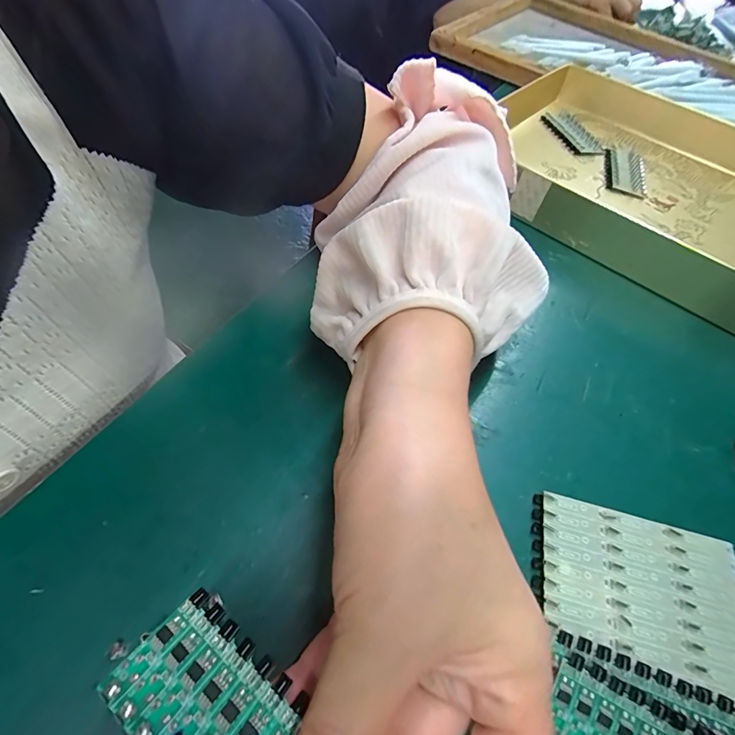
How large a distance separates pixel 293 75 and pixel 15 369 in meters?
0.20

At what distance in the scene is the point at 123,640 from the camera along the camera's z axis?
161 millimetres

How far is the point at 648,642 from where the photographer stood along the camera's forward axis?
173mm

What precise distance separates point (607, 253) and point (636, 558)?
0.23 meters

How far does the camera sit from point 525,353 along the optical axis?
268mm

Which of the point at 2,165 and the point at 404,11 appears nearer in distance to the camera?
the point at 2,165

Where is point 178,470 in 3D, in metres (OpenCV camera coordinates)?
(-0.096, 0.052, 0.201)

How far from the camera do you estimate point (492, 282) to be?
0.18m

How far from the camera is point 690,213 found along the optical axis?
37.3cm

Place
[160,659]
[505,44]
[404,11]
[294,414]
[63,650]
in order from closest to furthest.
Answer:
[160,659]
[63,650]
[294,414]
[505,44]
[404,11]

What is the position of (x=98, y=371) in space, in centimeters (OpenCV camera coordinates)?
(-14.7, 0.2, 21.8)

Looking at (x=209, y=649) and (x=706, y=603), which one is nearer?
(x=209, y=649)

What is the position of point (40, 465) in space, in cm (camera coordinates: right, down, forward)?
(-17.7, 5.3, 21.5)

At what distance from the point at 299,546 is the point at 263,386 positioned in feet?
0.30

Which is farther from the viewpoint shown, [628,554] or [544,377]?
[544,377]

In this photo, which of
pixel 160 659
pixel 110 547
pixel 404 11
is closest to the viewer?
pixel 160 659

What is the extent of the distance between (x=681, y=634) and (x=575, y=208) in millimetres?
277

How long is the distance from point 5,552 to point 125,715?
10.5 cm

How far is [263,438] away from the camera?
217 mm

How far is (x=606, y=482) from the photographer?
21.9 centimetres

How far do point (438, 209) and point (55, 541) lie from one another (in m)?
0.23

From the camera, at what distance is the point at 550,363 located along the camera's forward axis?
26.2 cm

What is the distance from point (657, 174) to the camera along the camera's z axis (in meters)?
0.42
